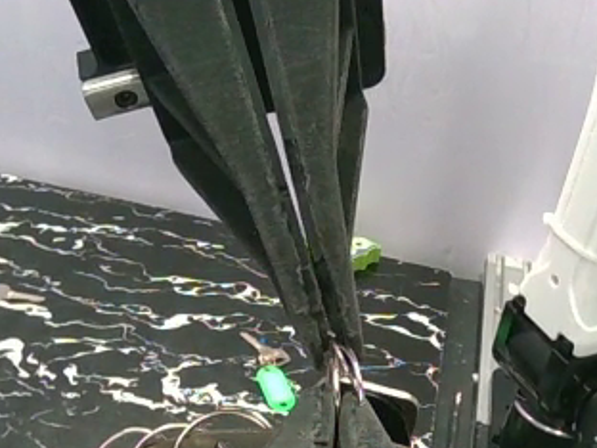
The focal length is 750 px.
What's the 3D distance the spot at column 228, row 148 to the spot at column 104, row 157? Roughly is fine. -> The vector from the spot at column 228, row 148 to the spot at column 104, row 157 has a length of 29 in.
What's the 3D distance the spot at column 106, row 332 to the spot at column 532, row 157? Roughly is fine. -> The vector from the spot at column 106, row 332 to the spot at column 532, row 157 has a length of 17 in.
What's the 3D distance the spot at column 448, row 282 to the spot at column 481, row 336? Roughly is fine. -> The vector from the spot at column 448, row 282 to the spot at column 481, row 336 has a length of 3 in.
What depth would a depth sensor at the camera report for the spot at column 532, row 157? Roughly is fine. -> Measured from the camera, the spot at column 532, row 157 is 29 in away.
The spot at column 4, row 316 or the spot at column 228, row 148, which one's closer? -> Weighing the spot at column 228, row 148 against the spot at column 4, row 316 for camera distance, the nearer is the spot at column 228, row 148.
